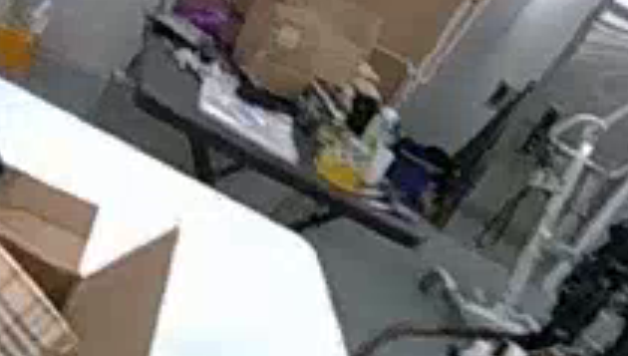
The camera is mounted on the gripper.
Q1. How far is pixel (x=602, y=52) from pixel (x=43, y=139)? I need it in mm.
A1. 4721 millimeters

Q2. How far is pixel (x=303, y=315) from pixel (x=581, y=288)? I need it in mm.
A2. 2402 millimeters

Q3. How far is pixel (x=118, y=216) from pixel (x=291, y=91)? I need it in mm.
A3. 1239 millimeters

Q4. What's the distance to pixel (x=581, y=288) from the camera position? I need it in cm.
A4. 286.6 centimeters

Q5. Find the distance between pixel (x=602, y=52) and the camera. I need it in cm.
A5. 475.4 centimeters

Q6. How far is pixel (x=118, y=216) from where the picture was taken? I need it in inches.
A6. 27.6 inches

